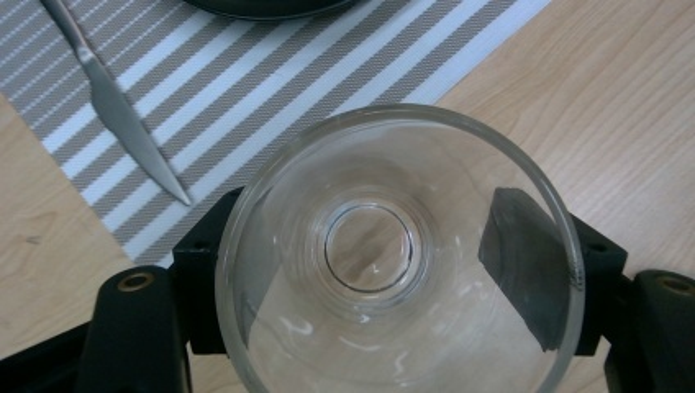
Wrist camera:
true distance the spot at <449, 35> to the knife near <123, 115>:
21.1 cm
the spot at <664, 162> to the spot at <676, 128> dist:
2.2 cm
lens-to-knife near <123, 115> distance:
22.4 cm
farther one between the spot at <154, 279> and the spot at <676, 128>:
the spot at <676, 128>
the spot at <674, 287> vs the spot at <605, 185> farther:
the spot at <605, 185>
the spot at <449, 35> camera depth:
21.9 cm
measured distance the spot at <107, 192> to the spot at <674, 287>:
26.4 cm
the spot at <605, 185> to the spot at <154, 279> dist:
23.2 cm
